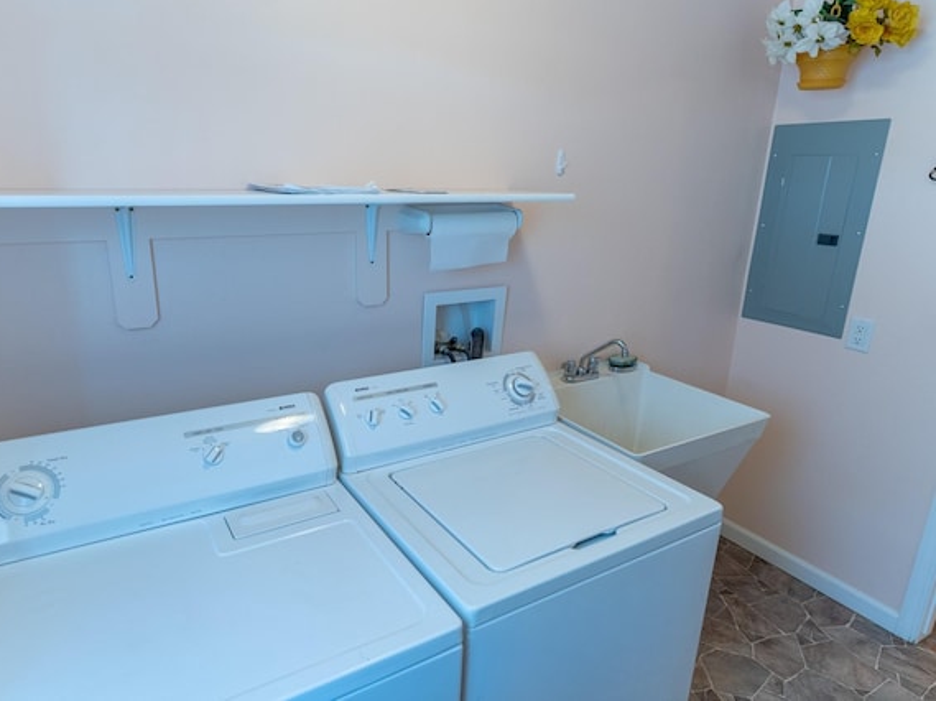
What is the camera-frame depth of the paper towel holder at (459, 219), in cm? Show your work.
Edge pixels: (397, 221), (522, 219)
Physical size parallel to the image plane ≈ 34.3 cm
Apparent size = √((522 - 397)² + (221 - 219)²) = 125 px
Focal length ≈ 590 px
Distance = focal length · physical size / apparent size = 590 · 34.3 / 125 = 161.9 cm
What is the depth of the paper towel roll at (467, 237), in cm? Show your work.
Edge pixels: (397, 226), (521, 225)
Physical size parallel to the image plane ≈ 34.7 cm
Apparent size = √((521 - 397)² + (226 - 225)²) = 124 px
Distance = focal length · physical size / apparent size = 590 · 34.7 / 124 = 165.1 cm
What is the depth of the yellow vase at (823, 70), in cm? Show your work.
Edge pixels: (796, 59), (856, 59)
Physical size parallel to the image plane ≈ 20.2 cm
Apparent size = 856 - 796 = 60 px
Distance = focal length · physical size / apparent size = 590 · 20.2 / 60 = 198.6 cm
